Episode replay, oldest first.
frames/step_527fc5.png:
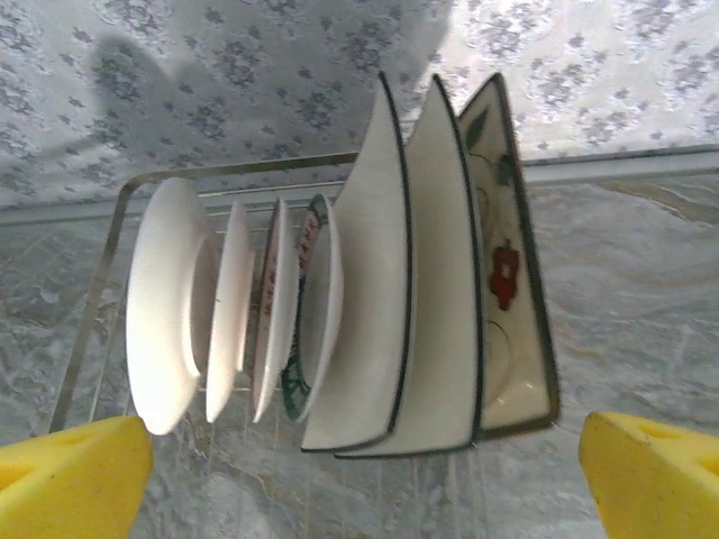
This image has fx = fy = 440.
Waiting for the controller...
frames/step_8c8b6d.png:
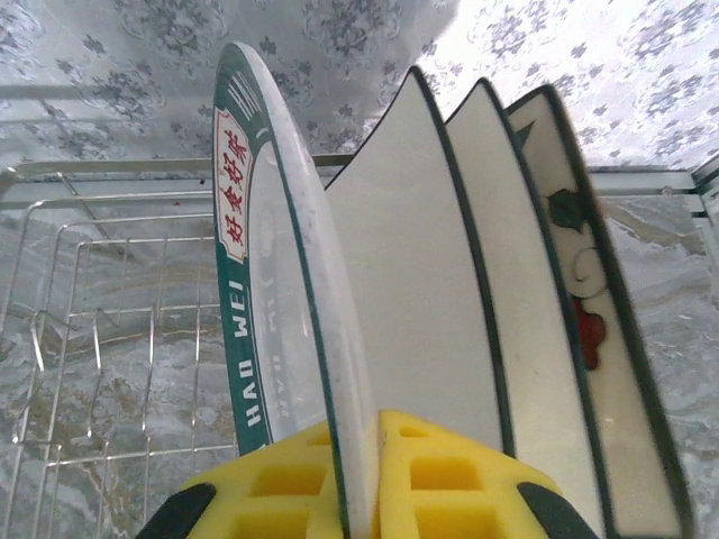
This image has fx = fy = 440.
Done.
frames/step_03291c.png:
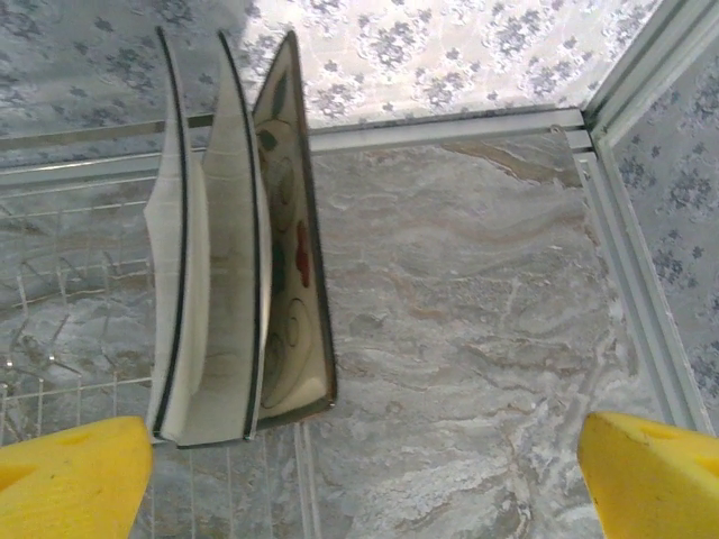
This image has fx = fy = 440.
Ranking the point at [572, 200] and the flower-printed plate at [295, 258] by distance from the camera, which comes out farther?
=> point at [572, 200]
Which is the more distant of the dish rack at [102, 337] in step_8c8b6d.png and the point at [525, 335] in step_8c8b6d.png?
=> dish rack at [102, 337] in step_8c8b6d.png
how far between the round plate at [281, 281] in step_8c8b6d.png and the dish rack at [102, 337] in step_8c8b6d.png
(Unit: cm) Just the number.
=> 27.0
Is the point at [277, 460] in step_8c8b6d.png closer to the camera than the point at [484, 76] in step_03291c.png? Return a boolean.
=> True
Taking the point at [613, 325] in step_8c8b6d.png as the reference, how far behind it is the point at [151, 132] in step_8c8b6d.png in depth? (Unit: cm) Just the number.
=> 19.8
